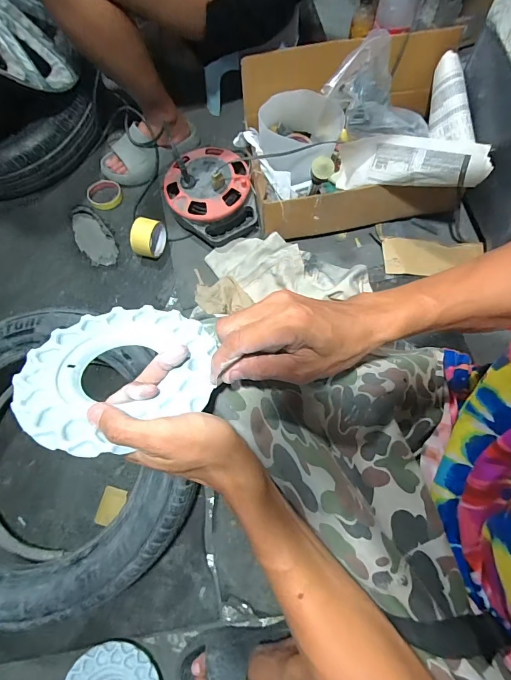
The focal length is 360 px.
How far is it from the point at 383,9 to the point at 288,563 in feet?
3.693

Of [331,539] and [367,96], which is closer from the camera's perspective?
[331,539]

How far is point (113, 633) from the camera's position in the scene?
25.32 inches

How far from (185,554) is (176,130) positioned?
1003 mm

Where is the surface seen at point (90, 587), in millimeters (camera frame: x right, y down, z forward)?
(-244, 369, 536)

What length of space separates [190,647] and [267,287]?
2.259ft

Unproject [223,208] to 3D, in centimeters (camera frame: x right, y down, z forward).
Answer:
(-7.3, -30.4, 83.2)

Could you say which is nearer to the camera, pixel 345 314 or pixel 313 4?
pixel 345 314

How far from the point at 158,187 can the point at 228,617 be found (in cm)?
99.1

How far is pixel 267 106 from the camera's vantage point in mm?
770

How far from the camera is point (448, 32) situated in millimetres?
723

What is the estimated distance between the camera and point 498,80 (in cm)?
67.1

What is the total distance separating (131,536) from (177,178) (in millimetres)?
752

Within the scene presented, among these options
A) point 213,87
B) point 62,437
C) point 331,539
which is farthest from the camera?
point 213,87

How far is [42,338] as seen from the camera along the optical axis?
66.3 cm

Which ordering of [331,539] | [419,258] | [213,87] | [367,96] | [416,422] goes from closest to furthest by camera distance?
[331,539], [416,422], [367,96], [419,258], [213,87]

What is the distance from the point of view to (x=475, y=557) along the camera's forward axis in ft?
1.000

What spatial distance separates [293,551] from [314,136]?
2.897 feet

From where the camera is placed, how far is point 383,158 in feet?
2.425

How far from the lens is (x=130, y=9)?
0.627 meters

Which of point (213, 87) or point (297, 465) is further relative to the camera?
point (213, 87)

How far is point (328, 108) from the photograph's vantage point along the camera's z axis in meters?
0.776

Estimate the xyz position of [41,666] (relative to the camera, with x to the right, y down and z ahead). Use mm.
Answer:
(-377, 576, 636)
